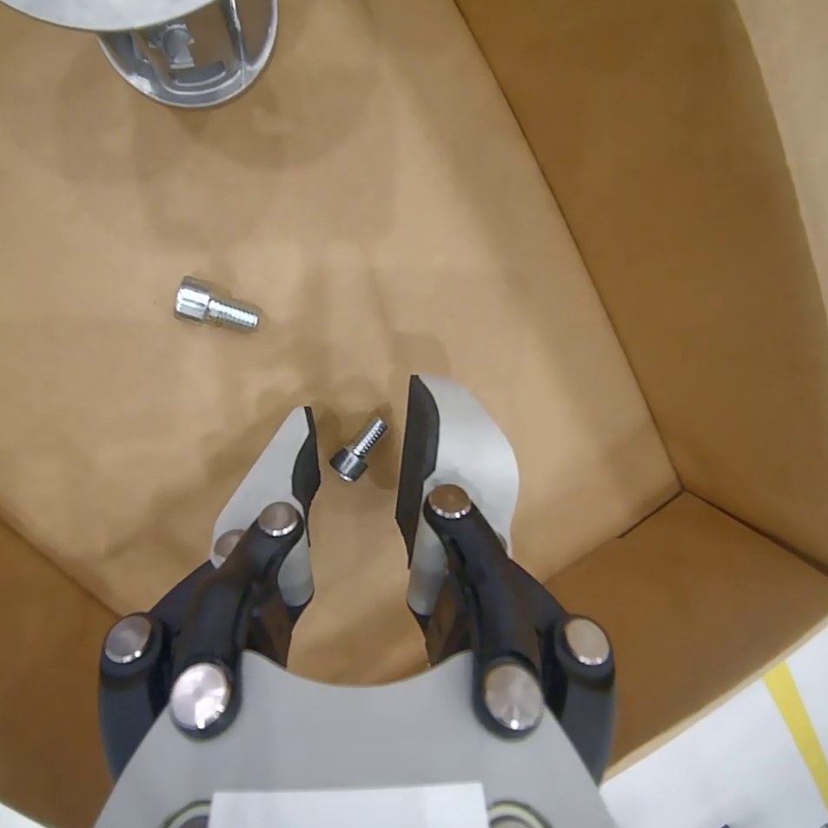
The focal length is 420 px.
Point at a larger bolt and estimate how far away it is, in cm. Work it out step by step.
Pixel: (217, 313)
Edge pixels: (175, 295), (259, 321)
Span in pixels = √((259 − 175)² + (321 − 295)²) = 88 px
True span ≈ 2.4 cm
Depth = focal length × true span ÷ span in pixels = 420 × 2.4 ÷ 88 = 11.5 cm
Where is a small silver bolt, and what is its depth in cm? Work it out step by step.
Pixel: (357, 453)
Edge pixels: (338, 474), (387, 427)
Span in pixels = √((387 − 338)² + (474 − 427)²) = 68 px
True span ≈ 2.2 cm
Depth = focal length × true span ÷ span in pixels = 420 × 2.2 ÷ 68 = 13.6 cm
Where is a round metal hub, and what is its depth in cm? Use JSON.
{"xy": [129, 9], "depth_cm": 5.3}
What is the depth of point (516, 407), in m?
0.149
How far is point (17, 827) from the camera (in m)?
0.179
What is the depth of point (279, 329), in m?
0.129
